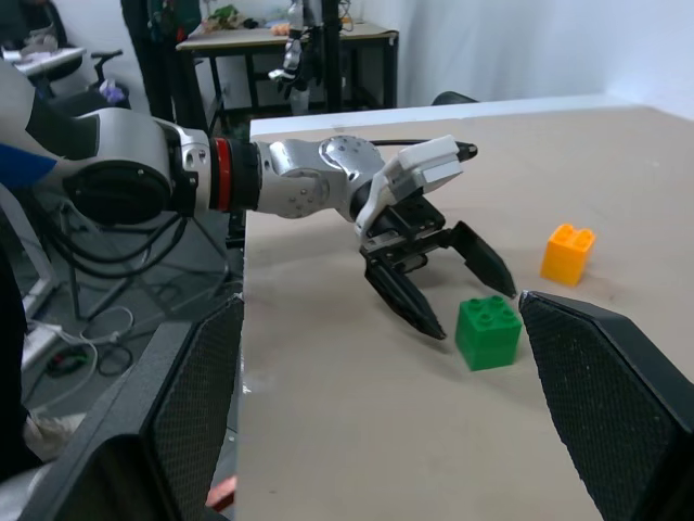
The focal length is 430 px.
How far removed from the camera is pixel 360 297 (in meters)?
0.35

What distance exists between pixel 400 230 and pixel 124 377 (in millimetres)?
274

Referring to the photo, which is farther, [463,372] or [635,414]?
[463,372]

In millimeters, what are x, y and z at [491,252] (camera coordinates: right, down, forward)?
(116, -6, 335)

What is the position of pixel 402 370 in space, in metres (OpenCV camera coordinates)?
(0.039, 0.072, 0.281)

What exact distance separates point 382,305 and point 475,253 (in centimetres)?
8.5

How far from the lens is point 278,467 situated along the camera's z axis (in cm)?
22.8

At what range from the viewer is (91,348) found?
4.440 feet

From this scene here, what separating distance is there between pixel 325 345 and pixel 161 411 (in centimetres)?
24.6

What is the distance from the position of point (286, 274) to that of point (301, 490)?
196 millimetres

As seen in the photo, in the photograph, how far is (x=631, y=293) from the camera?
339 mm

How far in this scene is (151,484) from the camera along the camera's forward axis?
0.199ft

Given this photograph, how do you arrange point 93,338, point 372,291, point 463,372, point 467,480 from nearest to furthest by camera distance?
point 467,480, point 463,372, point 372,291, point 93,338

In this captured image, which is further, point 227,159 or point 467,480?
point 227,159

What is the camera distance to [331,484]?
0.22m

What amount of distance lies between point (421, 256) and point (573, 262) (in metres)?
0.12

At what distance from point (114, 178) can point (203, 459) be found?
260mm

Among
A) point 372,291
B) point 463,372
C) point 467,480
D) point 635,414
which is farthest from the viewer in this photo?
point 372,291

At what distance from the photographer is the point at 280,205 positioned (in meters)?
0.36

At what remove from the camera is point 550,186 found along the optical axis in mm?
518

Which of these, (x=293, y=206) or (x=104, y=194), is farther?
(x=293, y=206)

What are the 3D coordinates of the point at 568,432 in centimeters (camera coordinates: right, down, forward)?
(4.4, 3.3, 8.2)

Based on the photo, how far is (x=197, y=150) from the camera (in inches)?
12.88
